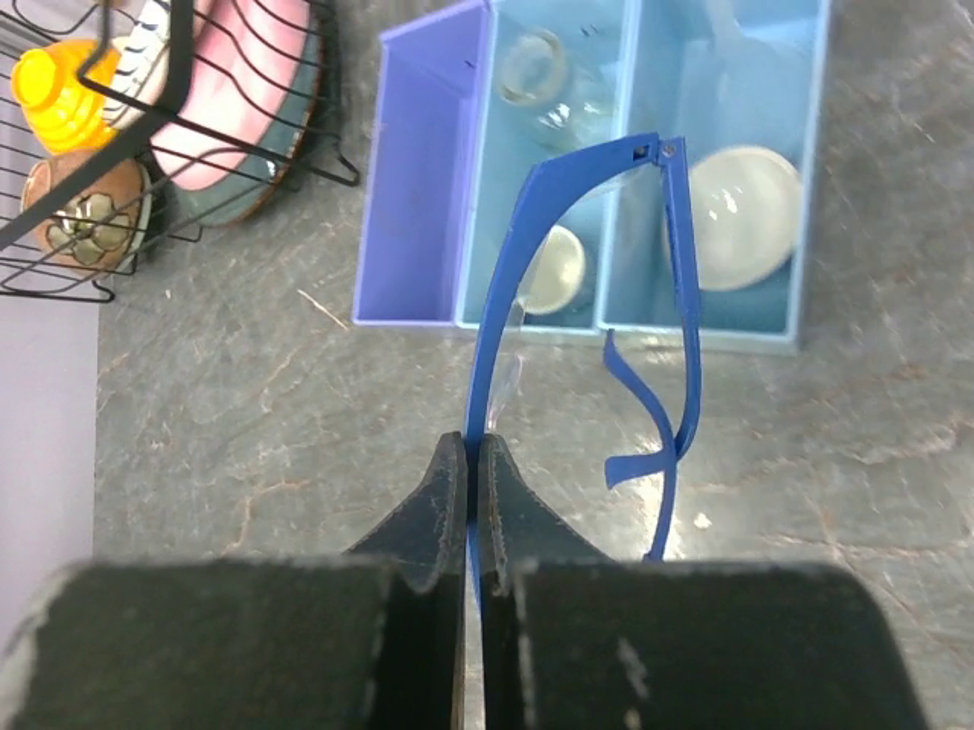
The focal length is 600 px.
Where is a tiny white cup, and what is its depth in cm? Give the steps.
Pixel: (551, 266)
Endpoints: (536, 314), (576, 235)
Size in pixels = √((576 − 536)² + (314 − 235)²) = 89 px
Actual size ≈ 4.4 cm
Distance = focal length × actual size / size in pixels = 600 × 4.4 / 89 = 29.7 cm
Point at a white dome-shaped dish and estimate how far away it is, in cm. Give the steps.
Pixel: (741, 213)
Endpoints: (741, 145), (755, 281)
Size in pixels = √((755 − 741)² + (281 − 145)²) = 137 px
Actual size ≈ 6.2 cm
Distance = focal length × actual size / size in pixels = 600 × 6.2 / 137 = 27.2 cm
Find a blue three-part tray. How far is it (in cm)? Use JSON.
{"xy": [419, 183], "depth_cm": 36.7}
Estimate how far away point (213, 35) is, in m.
0.45
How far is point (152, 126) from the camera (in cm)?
32.7
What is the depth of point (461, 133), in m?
0.39
